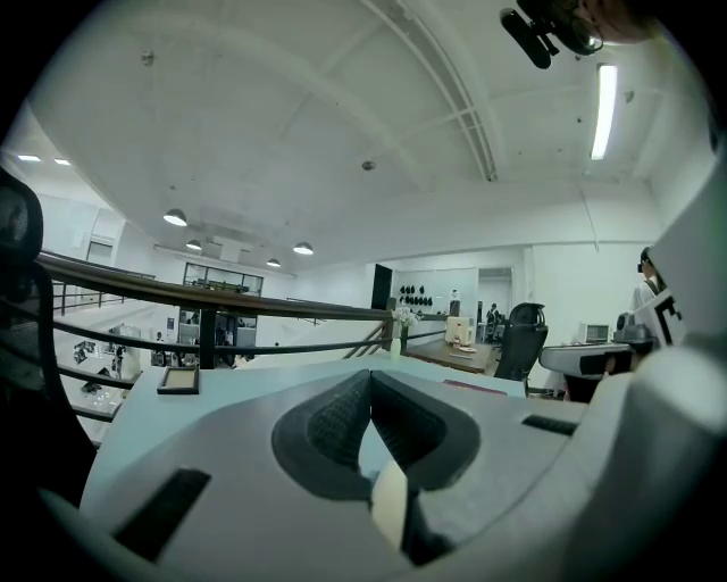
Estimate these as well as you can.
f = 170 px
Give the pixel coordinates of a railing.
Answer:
x=227, y=300
